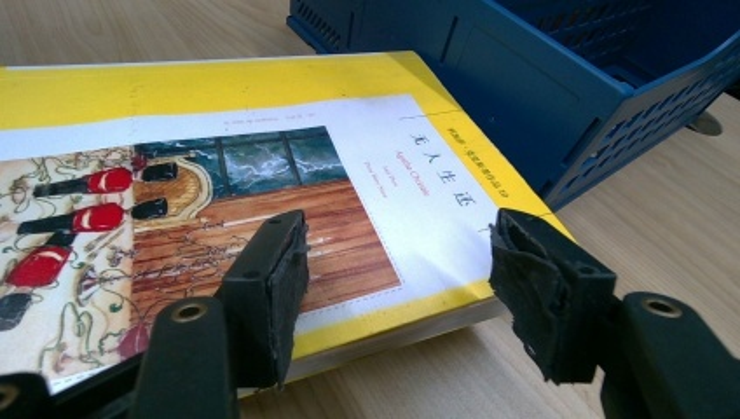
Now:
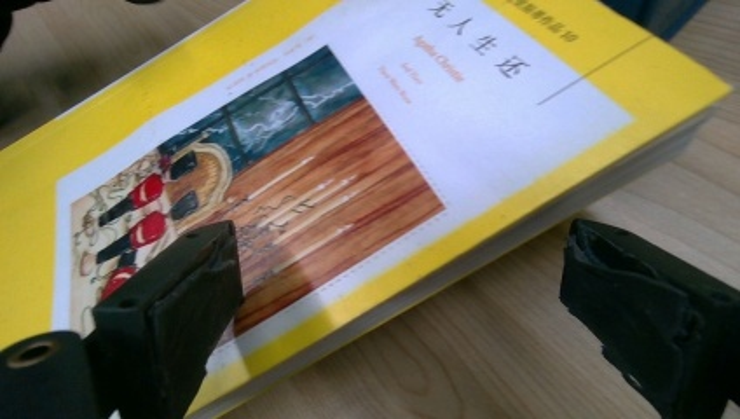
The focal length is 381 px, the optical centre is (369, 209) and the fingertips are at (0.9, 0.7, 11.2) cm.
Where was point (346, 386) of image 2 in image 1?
out of view
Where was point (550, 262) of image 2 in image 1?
[441, 361]
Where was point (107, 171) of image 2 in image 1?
[62, 145]
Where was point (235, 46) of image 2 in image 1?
[241, 91]
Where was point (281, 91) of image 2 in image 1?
[277, 147]
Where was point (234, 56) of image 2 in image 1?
[238, 99]
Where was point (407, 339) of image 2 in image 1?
[320, 397]
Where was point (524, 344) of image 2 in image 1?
out of view
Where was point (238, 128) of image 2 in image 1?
[228, 161]
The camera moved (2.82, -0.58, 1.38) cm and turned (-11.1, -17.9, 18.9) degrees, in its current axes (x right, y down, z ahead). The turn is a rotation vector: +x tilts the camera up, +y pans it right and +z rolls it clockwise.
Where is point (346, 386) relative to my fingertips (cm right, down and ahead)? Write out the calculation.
Match in image 1: out of view, so can't triangulate
Depth by eye ≈ 13.4 cm
Right of the camera = (x - centre x) * depth / focal length = (346 - 369) * 13.4 / 381 = -0.8 cm
Down from the camera = (y - centre y) * depth / focal length = (386 - 209) * 13.4 / 381 = 6.2 cm
From the fingertips = (right, down, depth) - fingertips = (-0.8, 6.2, 13.4) - (0.9, 0.7, 11.2) = (-1.7, 5.5, 2.2) cm
Between the fingers? no
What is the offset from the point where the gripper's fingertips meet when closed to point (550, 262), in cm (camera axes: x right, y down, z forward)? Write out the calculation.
Match in image 1: (441, 361)
Lens distortion: small
With the camera's turn undone = (441, 361) rotated by (11.1, 17.9, -18.9) degrees = (606, 242)
Shift in x = 606 - 550 = 56 px
Pixels from centre = 606 - 369 = 237 px
Depth = (focal length * move right - pixels from centre * move ahead) / shift = (381 * 2.82 - 237 * 1.38) / 56 = (1074.42 - 327.06) / 56 = 747.36 / 56 = 13.3 cm
Right of the camera = (x - centre x) * depth / focal length = (550 - 369) * 13.3 / 381 = 6.3 cm
Down from the camera = (y - centre y) * depth / focal length = (262 - 209) * 13.3 / 381 = 1.9 cm
From the fingertips = (right, down, depth) - fingertips = (6.3, 1.9, 13.3) - (0.9, 0.7, 11.2) = (5.4, 1.2, 2.1) cm
Between the fingers? no
